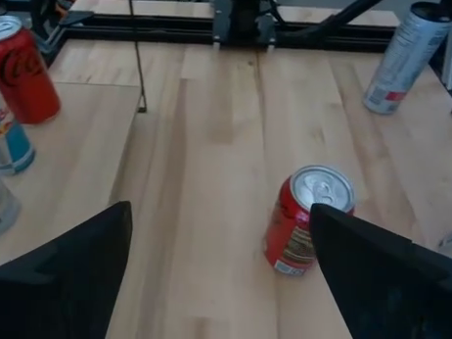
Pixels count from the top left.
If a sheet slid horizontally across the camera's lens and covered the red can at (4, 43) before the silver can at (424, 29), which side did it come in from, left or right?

left

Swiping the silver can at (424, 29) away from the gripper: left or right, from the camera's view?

right

